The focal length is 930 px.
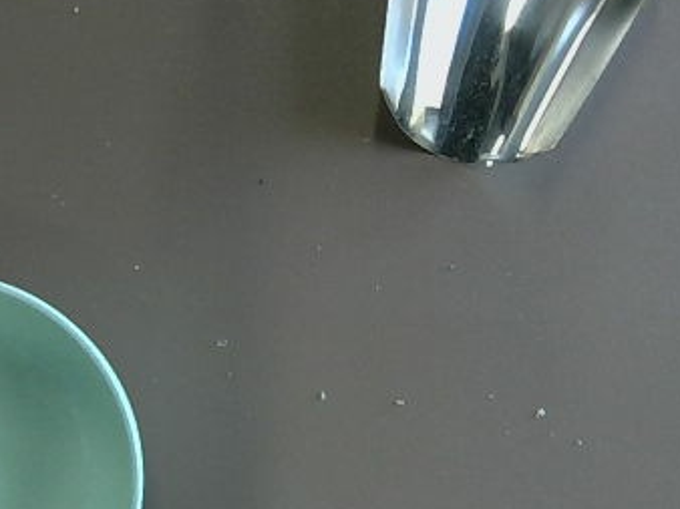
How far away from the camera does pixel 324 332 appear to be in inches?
13.66

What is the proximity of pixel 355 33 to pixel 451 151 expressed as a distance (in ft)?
0.194

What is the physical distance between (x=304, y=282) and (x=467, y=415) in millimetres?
78

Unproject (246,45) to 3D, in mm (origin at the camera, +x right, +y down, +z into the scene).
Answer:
(-36, -80, 353)

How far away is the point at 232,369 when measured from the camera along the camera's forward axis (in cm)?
34.7

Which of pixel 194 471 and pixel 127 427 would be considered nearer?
pixel 127 427

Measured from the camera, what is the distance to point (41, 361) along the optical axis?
0.327 m

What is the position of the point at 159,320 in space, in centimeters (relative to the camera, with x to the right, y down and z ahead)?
(-6.8, 2.5, 34.8)

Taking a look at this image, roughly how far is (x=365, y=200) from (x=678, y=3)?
0.453 ft

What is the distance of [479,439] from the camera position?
0.344 m

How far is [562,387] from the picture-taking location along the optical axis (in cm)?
34.5

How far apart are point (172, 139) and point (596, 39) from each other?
0.517ft

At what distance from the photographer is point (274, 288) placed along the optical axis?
1.142ft

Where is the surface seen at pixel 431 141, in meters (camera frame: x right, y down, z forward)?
(0.033, -0.041, 0.340)

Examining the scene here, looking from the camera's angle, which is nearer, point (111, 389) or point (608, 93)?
point (111, 389)

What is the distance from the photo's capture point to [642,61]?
351 mm

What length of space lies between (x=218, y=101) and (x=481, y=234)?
0.365 ft

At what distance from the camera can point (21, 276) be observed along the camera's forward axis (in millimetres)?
350

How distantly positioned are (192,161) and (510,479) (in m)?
0.167

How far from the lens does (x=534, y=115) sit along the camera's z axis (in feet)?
1.083
